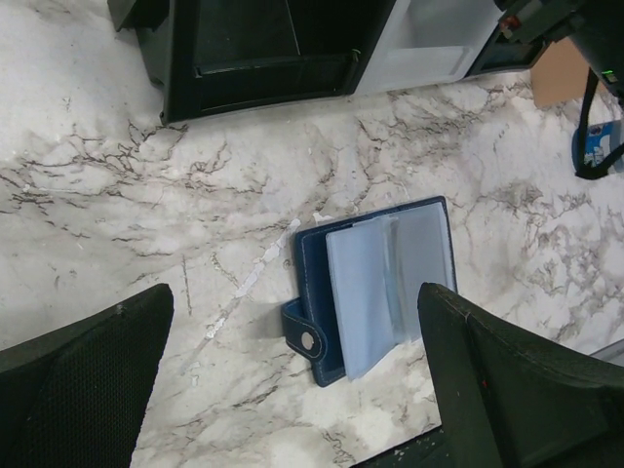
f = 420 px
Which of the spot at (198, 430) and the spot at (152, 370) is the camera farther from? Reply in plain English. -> the spot at (198, 430)
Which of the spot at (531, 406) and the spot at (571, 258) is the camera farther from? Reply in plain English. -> the spot at (571, 258)
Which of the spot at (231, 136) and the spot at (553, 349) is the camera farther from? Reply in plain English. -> the spot at (231, 136)
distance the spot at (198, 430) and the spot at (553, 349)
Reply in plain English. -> Roughly 7.8 inches.
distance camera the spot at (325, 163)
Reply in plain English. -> Depth: 11.2 inches.
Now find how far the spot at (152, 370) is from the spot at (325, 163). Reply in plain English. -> Roughly 7.4 inches in a straight line.
